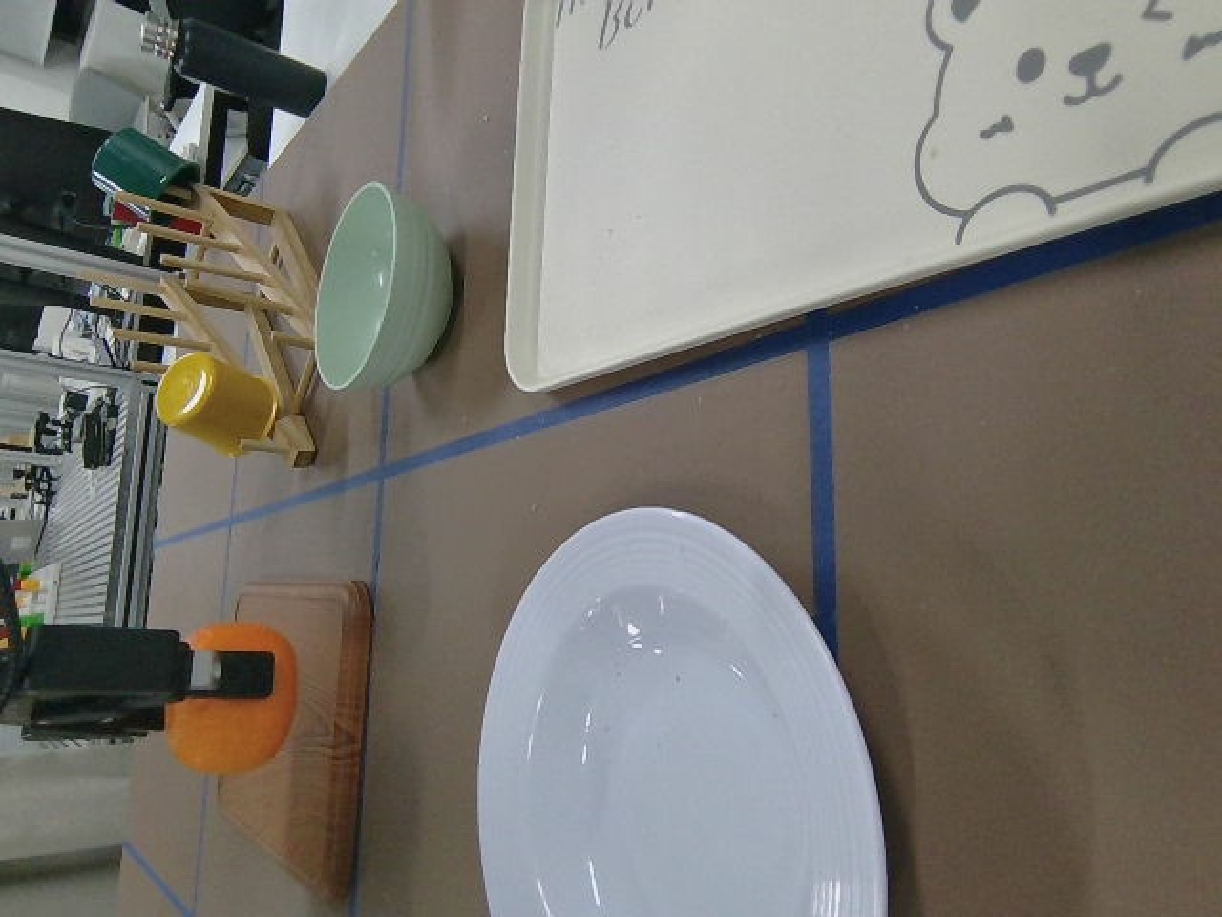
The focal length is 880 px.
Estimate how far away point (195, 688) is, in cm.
42.4
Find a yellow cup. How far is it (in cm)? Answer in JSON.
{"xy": [210, 400], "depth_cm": 71.9}
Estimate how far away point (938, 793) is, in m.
0.267
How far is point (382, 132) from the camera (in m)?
0.726
